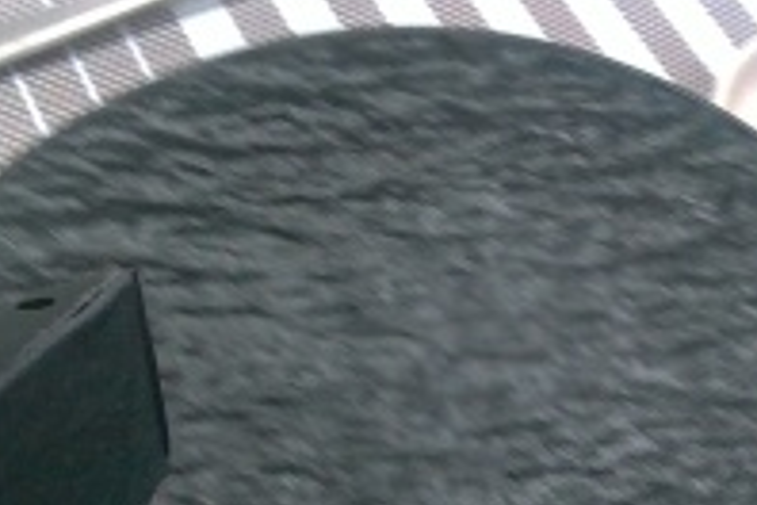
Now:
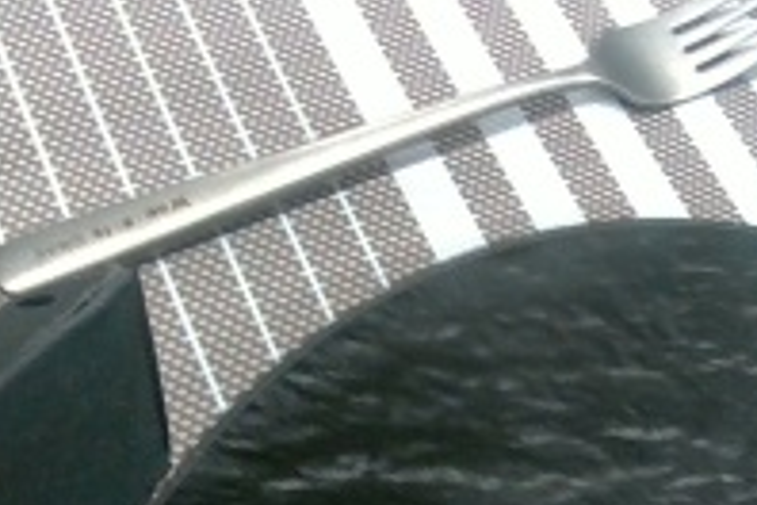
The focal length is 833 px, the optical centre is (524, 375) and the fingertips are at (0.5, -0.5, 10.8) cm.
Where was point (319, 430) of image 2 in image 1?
[77, 199]
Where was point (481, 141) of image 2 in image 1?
out of view
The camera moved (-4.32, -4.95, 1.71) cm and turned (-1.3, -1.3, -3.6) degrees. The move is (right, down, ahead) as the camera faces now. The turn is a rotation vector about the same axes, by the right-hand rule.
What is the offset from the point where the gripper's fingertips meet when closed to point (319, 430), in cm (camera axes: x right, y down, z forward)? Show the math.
In image 1: (77, 199)
Lens distortion: small
Without the rotation = (77, 199) rotated by (1.3, 1.3, 3.6) degrees = (111, 154)
Parallax in y = 154 - 430 = -276 px
Pixels from centre = 154 - 375 = -221 px
Depth = (focal length * move down - pixels from centre * move ahead) / parallax = (833 * (-4.95) - (-221) * 1.71) / (-276) = (-4123.35 - (-377.91)) / (-276) = -3745.44 / (-276) = 13.6 cm
Right of the camera = (x - centre x) * depth / focal length = (319 - 524) * 13.6 / 833 = -3.3 cm
Down from the camera = (y - centre y) * depth / focal length = (430 - 375) * 13.6 / 833 = 0.9 cm
Offset = (right, down, depth) - fingertips = (-3.3, 0.9, 13.6) - (0.5, -0.5, 10.8) = (-3.8, 1.4, 2.8) cm
Would the fingertips close on that exact spot? no
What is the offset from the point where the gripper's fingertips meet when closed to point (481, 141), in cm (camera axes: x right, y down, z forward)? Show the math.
In image 1: out of view, so can't triangulate
Estimated depth ~ 18.2 cm
Right of the camera = (x - centre x) * depth / focal length = (481 - 524) * 18.2 / 833 = -0.9 cm
Down from the camera = (y - centre y) * depth / focal length = (141 - 375) * 18.2 / 833 = -5.1 cm
Offset = (right, down, depth) - fingertips = (-0.9, -5.1, 18.2) - (0.5, -0.5, 10.8) = (-1.4, -4.6, 7.4) cm
Would the fingertips close on that exact spot? no
